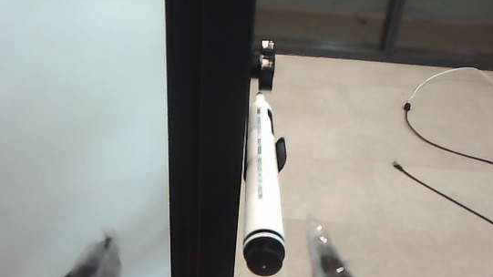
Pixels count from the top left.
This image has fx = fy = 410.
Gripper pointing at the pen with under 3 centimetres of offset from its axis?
no
